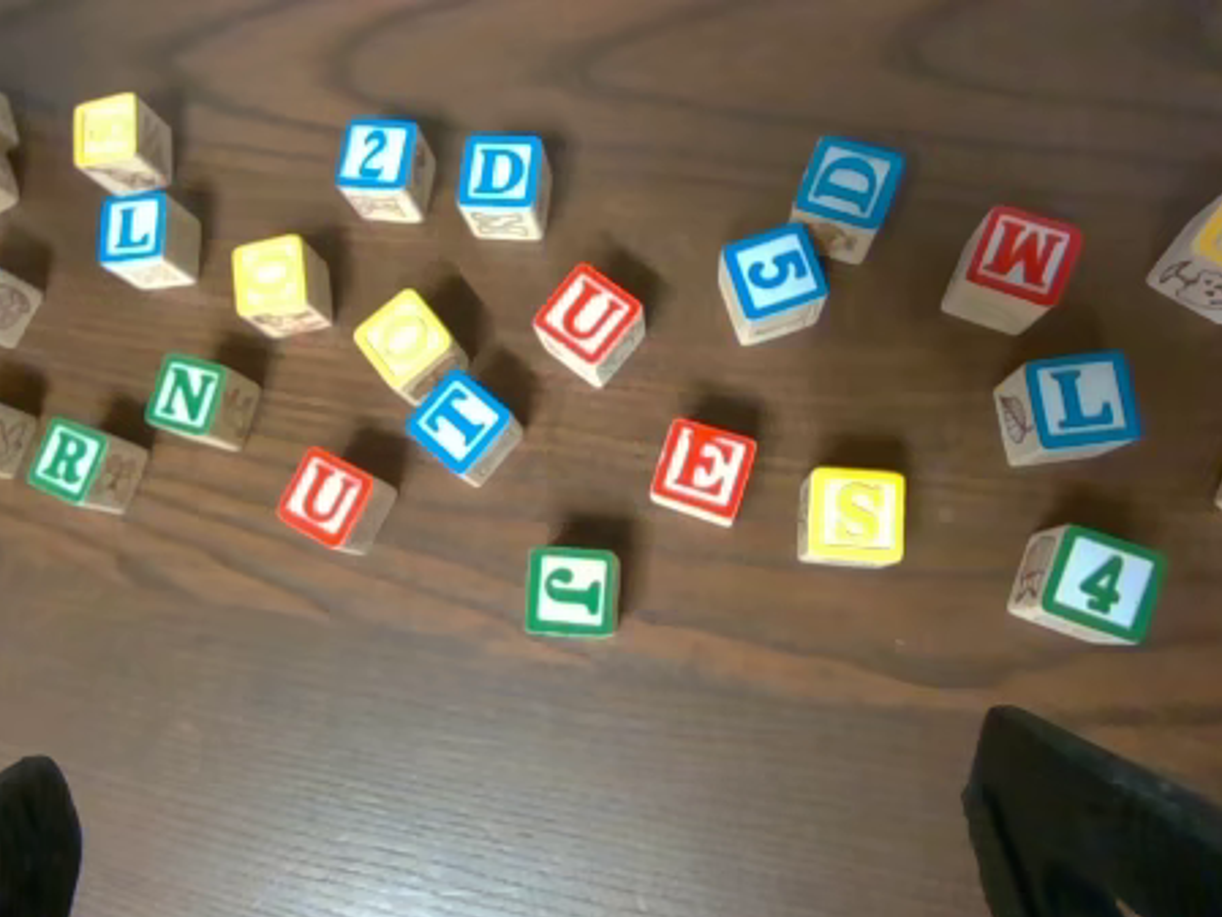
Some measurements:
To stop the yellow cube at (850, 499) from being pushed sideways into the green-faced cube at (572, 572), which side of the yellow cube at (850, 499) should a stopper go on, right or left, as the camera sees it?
Left
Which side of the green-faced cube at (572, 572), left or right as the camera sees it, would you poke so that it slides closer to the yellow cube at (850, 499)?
Left
